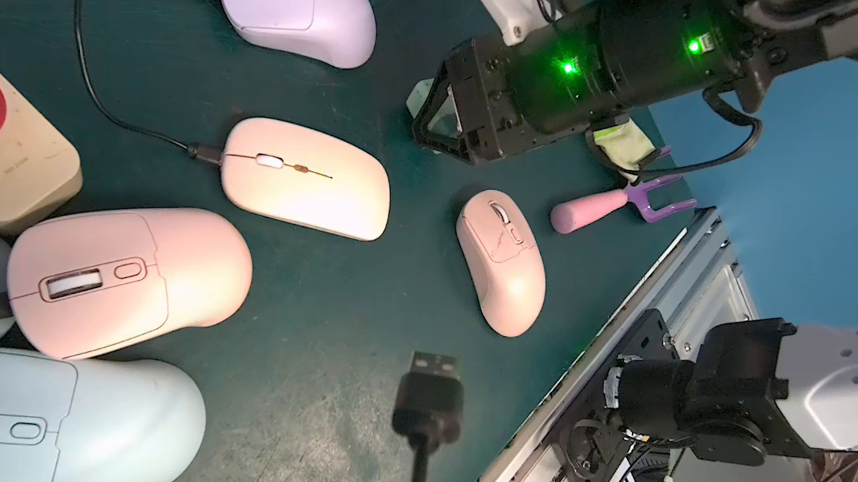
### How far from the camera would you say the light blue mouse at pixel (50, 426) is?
about 19.7 centimetres

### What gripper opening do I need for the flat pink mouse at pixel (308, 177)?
about 5.6 centimetres

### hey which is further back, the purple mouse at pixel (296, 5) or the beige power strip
the purple mouse

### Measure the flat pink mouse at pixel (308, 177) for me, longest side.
about 10.5 centimetres

